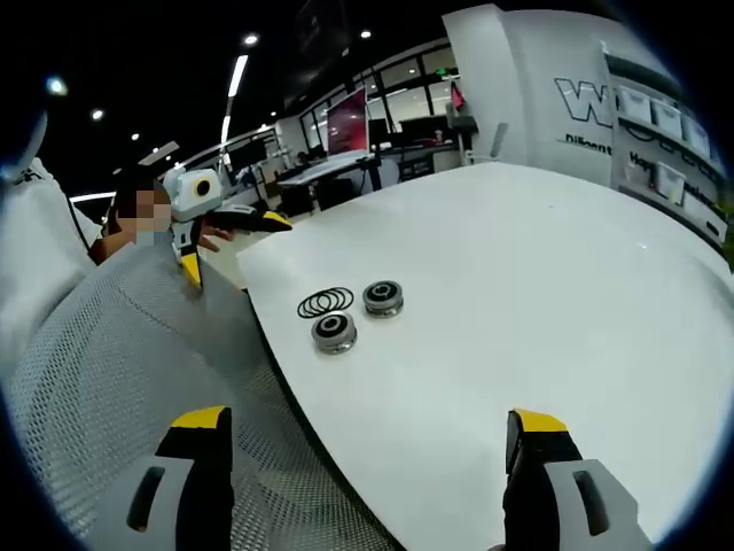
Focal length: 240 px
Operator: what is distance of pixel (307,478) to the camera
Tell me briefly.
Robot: Roughly 4.8 inches from the viewpoint.
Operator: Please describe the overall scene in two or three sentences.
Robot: A white table in an office-like room holds a few small metal parts and some thin black rings. Two gripper jaws with yellow tips appear at the bottom of the view, and another gripper with yellow-tipped fingers is visible at the left. Desks, ceiling lights and a wall with lettering and shelves can be seen in the background.
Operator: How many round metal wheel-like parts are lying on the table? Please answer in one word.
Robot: Two
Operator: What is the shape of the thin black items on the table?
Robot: The thin black items are ring-shaped.
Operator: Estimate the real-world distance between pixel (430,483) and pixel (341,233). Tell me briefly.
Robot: Roughly 16.0 inches in a straight line.
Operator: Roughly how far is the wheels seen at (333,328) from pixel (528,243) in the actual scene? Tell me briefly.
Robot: ~10.9 inches
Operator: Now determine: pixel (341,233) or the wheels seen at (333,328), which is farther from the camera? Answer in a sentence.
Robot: Pixel (341,233) is more distant.
